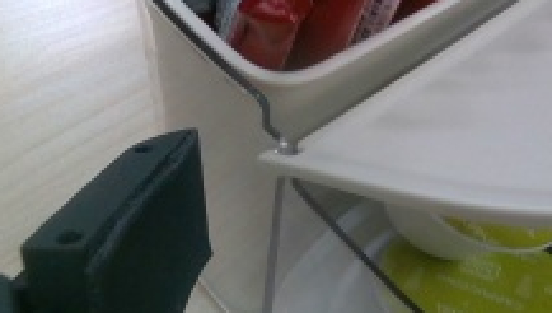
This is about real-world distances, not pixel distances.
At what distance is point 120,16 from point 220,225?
0.198 metres

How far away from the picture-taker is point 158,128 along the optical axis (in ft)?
0.904

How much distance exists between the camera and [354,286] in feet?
0.521

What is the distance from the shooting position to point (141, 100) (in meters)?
0.286

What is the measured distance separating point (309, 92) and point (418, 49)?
36 millimetres

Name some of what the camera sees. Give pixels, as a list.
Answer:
- clear plastic two-tier storage box (329, 240)

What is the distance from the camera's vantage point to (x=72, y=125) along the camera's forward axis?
0.894 feet

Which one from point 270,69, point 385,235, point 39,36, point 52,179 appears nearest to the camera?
point 270,69

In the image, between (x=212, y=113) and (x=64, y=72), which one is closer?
(x=212, y=113)

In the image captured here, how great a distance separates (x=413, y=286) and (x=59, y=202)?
0.166 metres

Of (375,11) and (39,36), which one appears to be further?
(39,36)

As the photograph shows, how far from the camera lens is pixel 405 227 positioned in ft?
0.460

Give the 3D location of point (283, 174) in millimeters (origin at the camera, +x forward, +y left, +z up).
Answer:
(114, -2, -3)

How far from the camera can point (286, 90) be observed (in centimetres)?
11.1

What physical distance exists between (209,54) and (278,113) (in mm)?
18

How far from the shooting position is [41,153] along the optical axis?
0.859 feet

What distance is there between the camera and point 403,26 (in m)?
0.123

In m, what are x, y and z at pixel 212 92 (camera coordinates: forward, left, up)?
(0.123, 0.013, 0.014)
